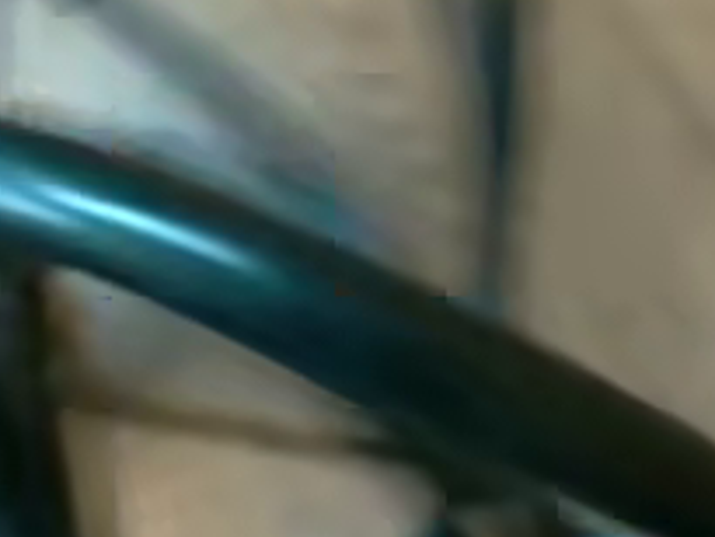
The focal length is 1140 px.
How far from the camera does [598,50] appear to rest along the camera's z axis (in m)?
0.43

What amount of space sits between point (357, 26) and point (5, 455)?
0.24 metres

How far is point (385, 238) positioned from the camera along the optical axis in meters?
0.45

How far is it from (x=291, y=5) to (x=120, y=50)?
0.381 ft

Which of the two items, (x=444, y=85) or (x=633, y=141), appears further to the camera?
(x=444, y=85)

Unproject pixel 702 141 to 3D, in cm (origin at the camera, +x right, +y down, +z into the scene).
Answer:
(11.7, -4.3, 38.6)

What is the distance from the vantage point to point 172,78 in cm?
56.8

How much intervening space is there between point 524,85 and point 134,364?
20.5 cm

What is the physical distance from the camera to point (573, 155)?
41.2 centimetres

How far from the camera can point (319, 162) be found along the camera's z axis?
19.07 inches

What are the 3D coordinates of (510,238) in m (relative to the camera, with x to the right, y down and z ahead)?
(0.055, -0.011, 0.413)

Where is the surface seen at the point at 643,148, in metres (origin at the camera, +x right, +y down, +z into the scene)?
(0.100, -0.042, 0.398)

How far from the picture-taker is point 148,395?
481mm

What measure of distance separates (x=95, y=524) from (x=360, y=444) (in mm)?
129

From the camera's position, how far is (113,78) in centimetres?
59.8

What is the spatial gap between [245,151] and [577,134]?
0.534 ft

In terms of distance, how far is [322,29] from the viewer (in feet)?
1.71

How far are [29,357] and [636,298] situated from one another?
0.924 ft

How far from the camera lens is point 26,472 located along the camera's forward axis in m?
0.47
